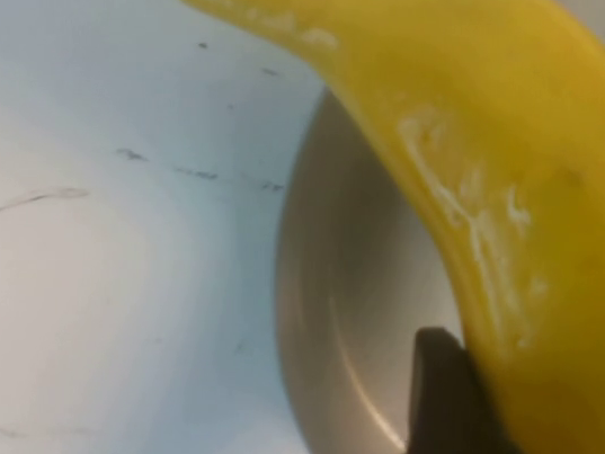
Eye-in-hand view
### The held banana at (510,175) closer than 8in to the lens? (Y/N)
Y

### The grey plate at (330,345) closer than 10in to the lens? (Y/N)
Y

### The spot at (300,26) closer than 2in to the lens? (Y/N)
N

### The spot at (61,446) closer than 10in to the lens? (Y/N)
Y

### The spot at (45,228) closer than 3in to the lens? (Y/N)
N

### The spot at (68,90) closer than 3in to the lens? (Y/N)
N

